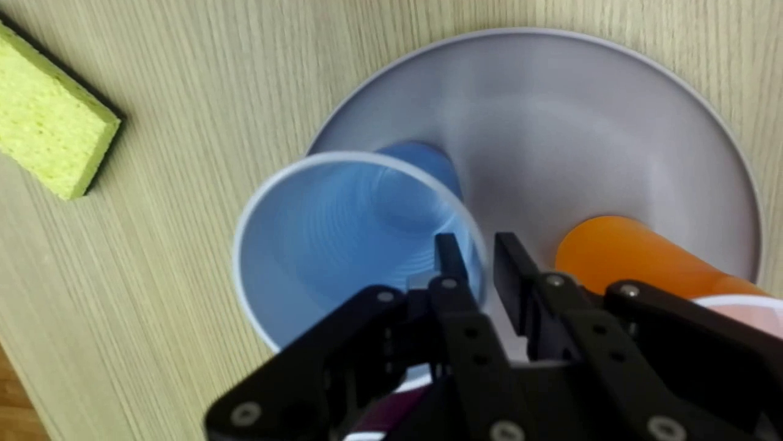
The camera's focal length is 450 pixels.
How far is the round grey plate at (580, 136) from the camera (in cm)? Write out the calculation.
Physical span ≈ 22.2 cm
Edges: (384, 68), (761, 236)
Span in the image = √((761 - 384)² + (236 - 68)²) = 413 px
Depth = focal length · physical span / span in the image = 450 · 22.2 / 413 = 24.2 cm
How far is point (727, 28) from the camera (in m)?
0.214
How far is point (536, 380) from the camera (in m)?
0.093
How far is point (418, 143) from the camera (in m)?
0.256
